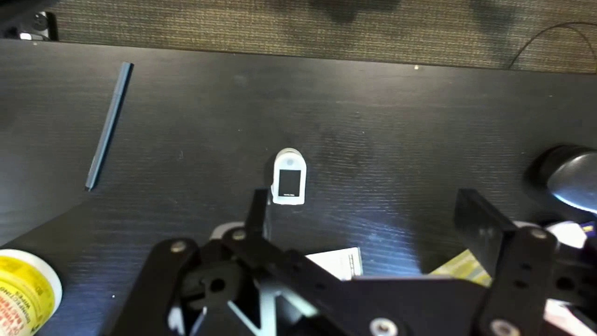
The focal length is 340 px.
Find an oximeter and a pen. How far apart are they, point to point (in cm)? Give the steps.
Oximeter: pixel (289, 177), depth ≈ 37.4 cm
Pen: pixel (109, 126), depth ≈ 39.1 cm
Difference in the image plane ≈ 21.3 cm
Depth difference = 39.1 - 37.4 = 1.7 cm
Straight-line distance = sqrt(difference in the image plane^2 + depth difference^2) = sqrt(21.3^2 + 1.7^2) = 21.4 cm
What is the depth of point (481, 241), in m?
0.138
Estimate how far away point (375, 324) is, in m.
0.070
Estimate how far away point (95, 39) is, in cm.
106.0
